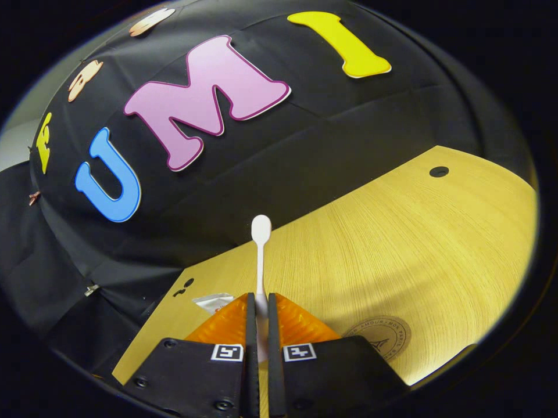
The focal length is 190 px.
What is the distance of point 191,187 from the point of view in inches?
18.63

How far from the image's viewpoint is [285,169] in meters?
0.46

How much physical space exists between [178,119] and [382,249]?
0.53 m

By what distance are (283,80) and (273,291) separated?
51.4 centimetres

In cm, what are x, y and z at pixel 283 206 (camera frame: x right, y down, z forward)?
(1.3, -0.7, 53.0)

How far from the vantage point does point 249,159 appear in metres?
0.44

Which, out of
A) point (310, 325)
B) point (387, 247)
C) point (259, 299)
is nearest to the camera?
point (310, 325)

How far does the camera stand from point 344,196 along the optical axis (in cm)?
50.6

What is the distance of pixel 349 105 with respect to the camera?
0.37 metres

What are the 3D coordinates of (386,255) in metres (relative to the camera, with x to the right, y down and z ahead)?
(0.171, 0.078, 0.250)

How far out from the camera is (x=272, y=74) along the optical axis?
32.3 centimetres

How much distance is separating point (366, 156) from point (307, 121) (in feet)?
0.61

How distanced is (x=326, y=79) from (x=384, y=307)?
50.4cm

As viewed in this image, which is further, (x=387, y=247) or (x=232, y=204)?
(x=232, y=204)

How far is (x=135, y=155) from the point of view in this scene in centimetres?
39.8

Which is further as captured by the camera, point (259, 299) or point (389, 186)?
point (389, 186)

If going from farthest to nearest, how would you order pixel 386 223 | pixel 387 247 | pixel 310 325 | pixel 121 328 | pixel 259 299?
pixel 121 328 → pixel 386 223 → pixel 387 247 → pixel 259 299 → pixel 310 325

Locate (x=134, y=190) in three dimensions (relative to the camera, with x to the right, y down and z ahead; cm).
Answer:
(-44.3, -7.2, 45.2)

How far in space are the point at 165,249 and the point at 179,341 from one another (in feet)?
2.17

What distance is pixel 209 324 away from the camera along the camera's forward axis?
3.39 inches

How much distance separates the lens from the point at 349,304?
212mm

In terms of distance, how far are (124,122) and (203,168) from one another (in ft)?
0.98
